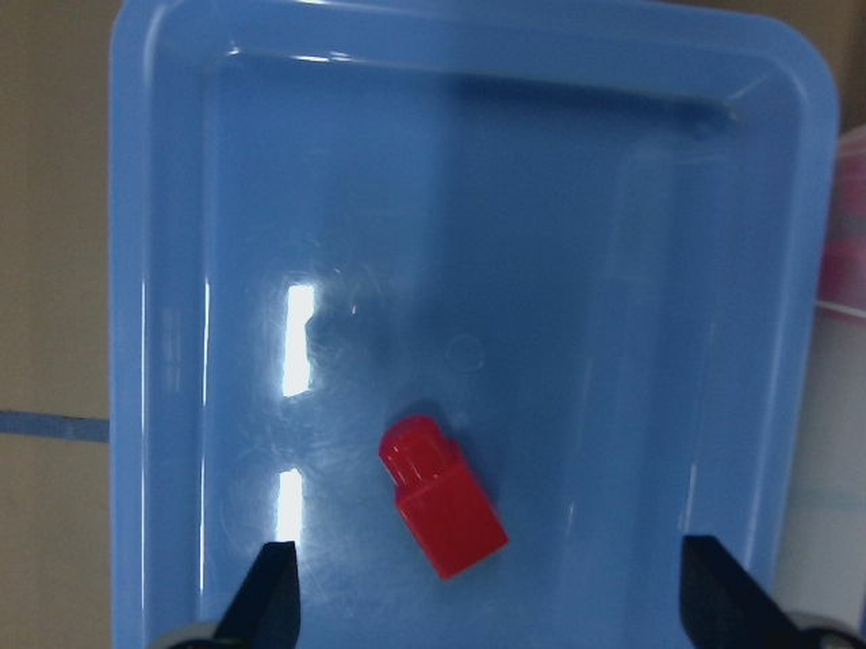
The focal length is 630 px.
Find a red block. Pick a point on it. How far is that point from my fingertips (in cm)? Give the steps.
Where the fingertips would meet: pixel (485, 551), depth ≈ 16.0 cm
Red block: pixel (447, 510), depth ≈ 24.0 cm
Forward = object depth - fingertip depth = 24.0 - 16.0 = 8.0 cm
Right of the fingertips ≈ -0.9 cm
Down from the fingertips ≈ 1.3 cm
Total distance = √(forward² + right² + down²) = √(8.0² + (-0.9)² + 1.3²) = 8.2 cm
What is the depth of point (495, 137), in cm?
24.9
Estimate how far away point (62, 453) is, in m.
0.254
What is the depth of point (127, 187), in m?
0.216
